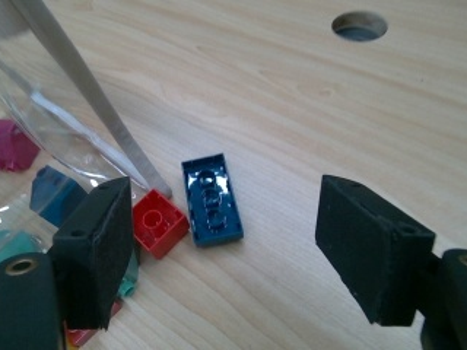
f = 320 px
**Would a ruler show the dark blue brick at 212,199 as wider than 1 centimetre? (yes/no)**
yes

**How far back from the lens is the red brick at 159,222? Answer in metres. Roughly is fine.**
Somewhere near 0.20 metres.

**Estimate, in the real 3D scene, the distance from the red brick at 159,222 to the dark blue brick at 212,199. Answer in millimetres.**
About 41 millimetres.

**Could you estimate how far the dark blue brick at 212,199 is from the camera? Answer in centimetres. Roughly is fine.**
The camera is 22 centimetres from the dark blue brick at 212,199.

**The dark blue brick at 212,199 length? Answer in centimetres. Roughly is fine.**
6 centimetres, roughly.

